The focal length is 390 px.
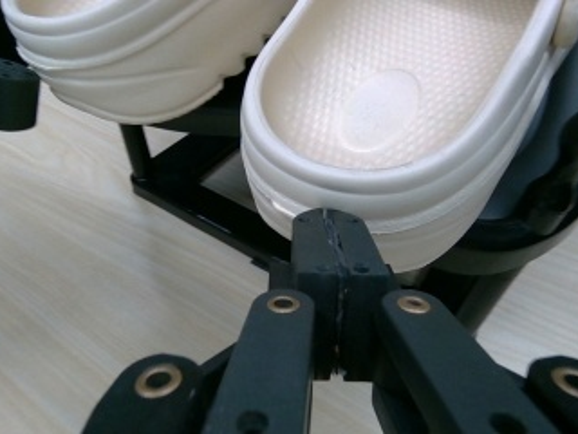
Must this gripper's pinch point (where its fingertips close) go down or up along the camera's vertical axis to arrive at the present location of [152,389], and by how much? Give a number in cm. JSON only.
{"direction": "down", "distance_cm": 1.8}

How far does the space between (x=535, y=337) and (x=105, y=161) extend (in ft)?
1.143

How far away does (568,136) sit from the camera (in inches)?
5.08

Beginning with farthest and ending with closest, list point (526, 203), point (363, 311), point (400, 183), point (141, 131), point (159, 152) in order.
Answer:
point (159, 152)
point (141, 131)
point (526, 203)
point (400, 183)
point (363, 311)

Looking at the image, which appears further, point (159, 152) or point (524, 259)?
point (159, 152)

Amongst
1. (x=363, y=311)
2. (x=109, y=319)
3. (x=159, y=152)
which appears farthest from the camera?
(x=159, y=152)

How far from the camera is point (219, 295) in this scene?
0.823 feet

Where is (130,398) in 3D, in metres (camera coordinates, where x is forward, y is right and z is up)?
(0.053, -0.021, -0.025)

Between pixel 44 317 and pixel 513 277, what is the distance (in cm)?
25.9

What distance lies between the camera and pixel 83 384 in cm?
21.0

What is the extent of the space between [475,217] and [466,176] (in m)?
0.047

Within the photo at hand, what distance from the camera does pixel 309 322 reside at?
66 mm

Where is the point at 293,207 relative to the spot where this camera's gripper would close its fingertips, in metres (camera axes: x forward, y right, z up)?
(0.011, -0.008, 0.010)

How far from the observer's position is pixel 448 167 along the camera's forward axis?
96mm

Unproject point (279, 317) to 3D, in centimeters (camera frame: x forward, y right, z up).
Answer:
(6.8, -0.2, -1.7)

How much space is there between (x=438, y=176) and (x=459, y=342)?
0.047 m

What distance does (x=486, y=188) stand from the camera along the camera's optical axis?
0.117 m

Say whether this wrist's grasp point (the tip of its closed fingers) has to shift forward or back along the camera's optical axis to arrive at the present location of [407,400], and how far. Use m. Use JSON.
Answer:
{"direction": "back", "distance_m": 0.045}

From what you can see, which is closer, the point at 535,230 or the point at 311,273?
the point at 311,273

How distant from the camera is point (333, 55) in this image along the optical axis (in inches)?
6.66

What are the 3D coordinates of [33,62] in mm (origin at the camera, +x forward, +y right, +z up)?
(154, -101, 61)

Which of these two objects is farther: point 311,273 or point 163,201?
point 163,201

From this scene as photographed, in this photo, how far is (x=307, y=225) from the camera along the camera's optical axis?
0.325 ft

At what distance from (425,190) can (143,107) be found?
0.126 m

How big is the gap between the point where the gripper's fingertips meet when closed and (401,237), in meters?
0.024

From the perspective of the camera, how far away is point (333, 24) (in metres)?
0.171

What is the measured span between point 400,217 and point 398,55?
9.2 centimetres
